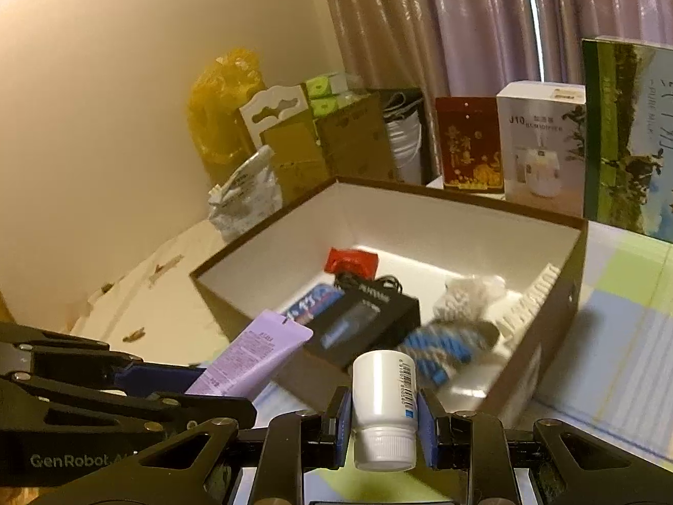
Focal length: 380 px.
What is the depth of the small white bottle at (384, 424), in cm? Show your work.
True size: about 4.4 cm
Endpoints: (383, 349), (386, 471)
Apparent size = sqrt((386 - 383)^2 + (471 - 349)^2) = 122 px
Depth = focal length * true size / apparent size = 380 * 4.4 / 122 = 13.7 cm
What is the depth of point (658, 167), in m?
0.380
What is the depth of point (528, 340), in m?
0.239
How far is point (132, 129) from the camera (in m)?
1.158
